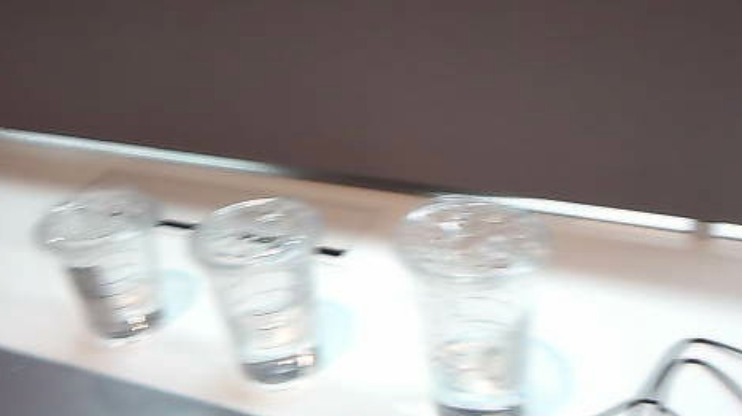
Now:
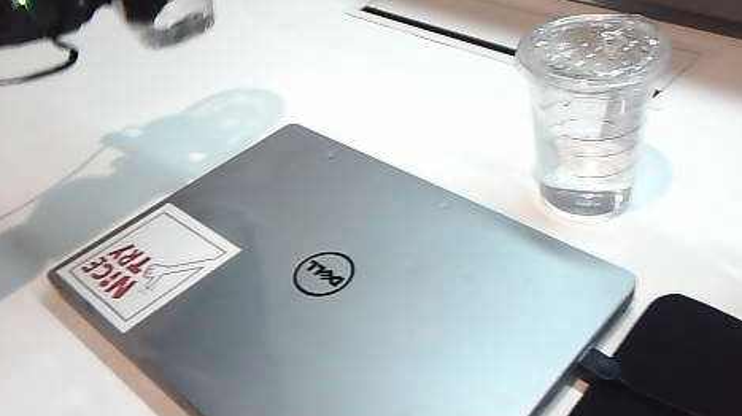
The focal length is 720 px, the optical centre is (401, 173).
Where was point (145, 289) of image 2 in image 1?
out of view
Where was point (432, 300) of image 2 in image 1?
out of view
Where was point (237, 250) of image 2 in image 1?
out of view
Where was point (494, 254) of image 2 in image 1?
out of view
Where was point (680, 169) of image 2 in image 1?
[364, 320]
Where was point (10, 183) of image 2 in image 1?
out of view
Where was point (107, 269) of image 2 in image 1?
out of view
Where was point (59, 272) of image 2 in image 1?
out of view
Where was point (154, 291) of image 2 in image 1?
out of view
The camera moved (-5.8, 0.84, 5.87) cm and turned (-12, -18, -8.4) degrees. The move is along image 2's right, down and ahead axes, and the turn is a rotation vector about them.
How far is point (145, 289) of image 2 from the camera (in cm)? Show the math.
Same point in image 1: out of view, so can't triangulate
Depth by eye ≈ 48.0 cm
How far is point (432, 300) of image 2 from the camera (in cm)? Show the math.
Same point in image 1: out of view, so can't triangulate
Depth by eye ≈ 44.4 cm
